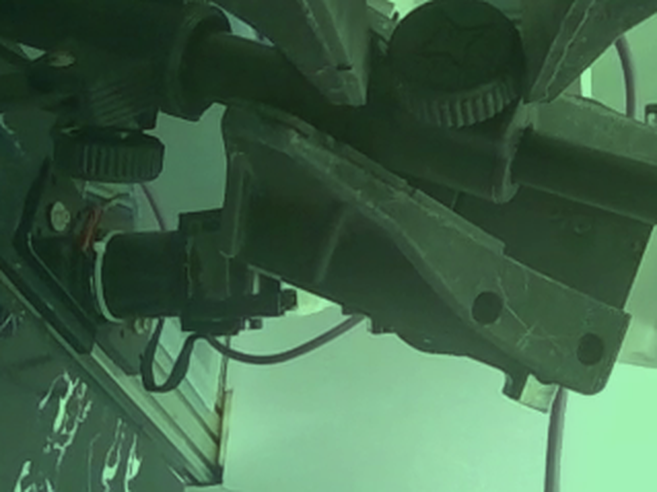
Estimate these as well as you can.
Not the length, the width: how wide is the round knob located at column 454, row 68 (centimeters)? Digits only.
2.3

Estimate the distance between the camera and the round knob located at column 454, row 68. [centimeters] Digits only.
14.1

